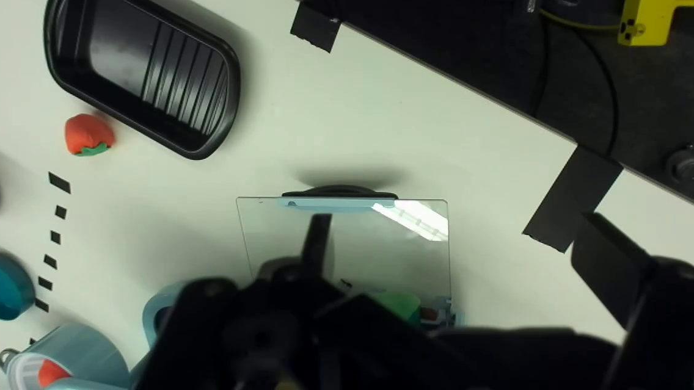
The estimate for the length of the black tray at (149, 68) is 25 centimeters.
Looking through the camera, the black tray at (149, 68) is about 55 centimeters away.
